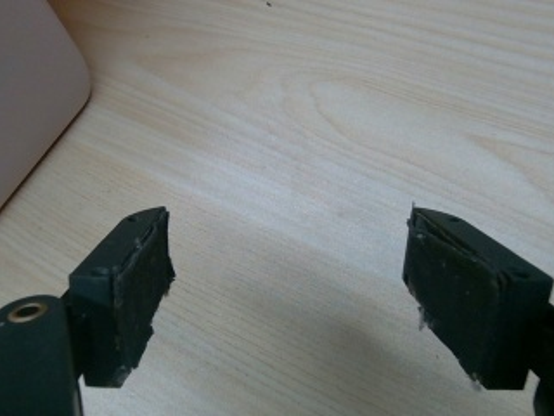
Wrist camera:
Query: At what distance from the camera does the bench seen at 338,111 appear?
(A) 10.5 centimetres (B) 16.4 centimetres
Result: B
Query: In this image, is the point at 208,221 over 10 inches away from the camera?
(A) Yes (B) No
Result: B
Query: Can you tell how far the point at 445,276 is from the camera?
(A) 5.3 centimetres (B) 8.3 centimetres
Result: B
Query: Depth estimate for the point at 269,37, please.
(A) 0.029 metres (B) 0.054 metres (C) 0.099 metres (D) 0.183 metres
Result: D
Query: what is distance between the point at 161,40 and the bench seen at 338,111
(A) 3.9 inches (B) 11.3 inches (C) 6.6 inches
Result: A
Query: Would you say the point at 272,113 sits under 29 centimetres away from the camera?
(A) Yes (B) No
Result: A
